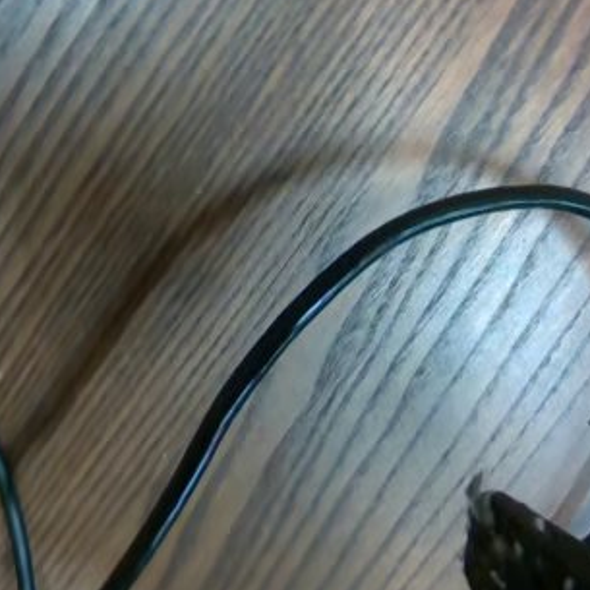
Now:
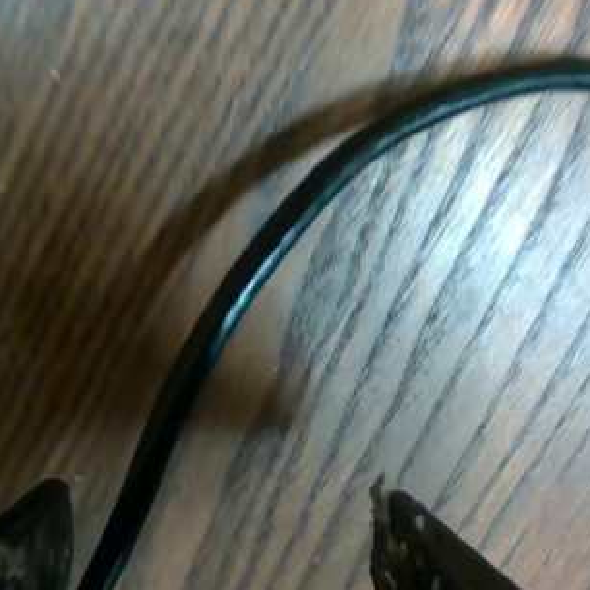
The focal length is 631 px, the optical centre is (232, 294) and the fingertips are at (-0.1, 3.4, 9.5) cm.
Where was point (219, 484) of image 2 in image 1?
[259, 472]
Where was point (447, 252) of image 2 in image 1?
[435, 328]
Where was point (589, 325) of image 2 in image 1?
[528, 389]
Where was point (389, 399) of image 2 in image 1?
[385, 425]
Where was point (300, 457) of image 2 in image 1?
[318, 458]
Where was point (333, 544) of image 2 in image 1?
[333, 526]
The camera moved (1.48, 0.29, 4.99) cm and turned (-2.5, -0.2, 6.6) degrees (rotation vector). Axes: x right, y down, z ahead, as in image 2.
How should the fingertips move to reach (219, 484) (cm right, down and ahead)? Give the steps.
Match in image 1: (259, 472)
Lens distortion: small
Without the rotation = (259, 472) rotated by (2.5, 0.2, -6.6) degrees = (279, 438)
Parallax in x = 279 − 219 = 60 px
Pixels from centre = 279 − 232 = 47 px
Depth = (focal length × move right − pixels from centre × move ahead) ÷ parallax = (631 × 1.48 − 47 × 4.99) ÷ 60 = (933.88 − 234.53) ÷ 60 = 699.35 ÷ 60 = 11.7 cm
Right of the camera = (x − centre x) × depth ÷ focal length = (219 − 232) × 11.7 ÷ 631 = -0.2 cm
Down from the camera = (y − centre y) × depth ÷ focal length = (484 − 294) × 11.7 ÷ 631 = 3.5 cm
Offset = (right, down, depth) − fingertips = (-0.2, 3.5, 11.7) − (-0.1, 3.4, 9.5) = (-0.1, 0.1, 2.2) cm
Between the fingers? no
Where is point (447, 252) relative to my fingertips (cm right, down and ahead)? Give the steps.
Match in image 1: (435, 328)
Lens distortion: small
Without the rotation = (435, 328) rotated by (2.5, 0.2, -6.6) degrees = (438, 277)
Parallax in y = 277 − 252 = 25 px
Pixels from centre = 277 − 294 = -17 px
Depth = (focal length × move down − pixels from centre × move ahead) ÷ parallax = (631 × 0.29 − (-17) × 4.99) ÷ 25 = (182.99 − (-84.83)) ÷ 25 = 267.82 ÷ 25 = 10.7 cm
Right of the camera = (x − centre x) × depth ÷ focal length = (447 − 232) × 10.7 ÷ 631 = 3.6 cm
Down from the camera = (y − centre y) × depth ÷ focal length = (252 − 294) × 10.7 ÷ 631 = -0.7 cm
Offset = (right, down, depth) − fingertips = (3.6, -0.7, 10.7) − (-0.1, 3.4, 9.5) = (3.7, -4.1, 1.2) cm
Between the fingers? no
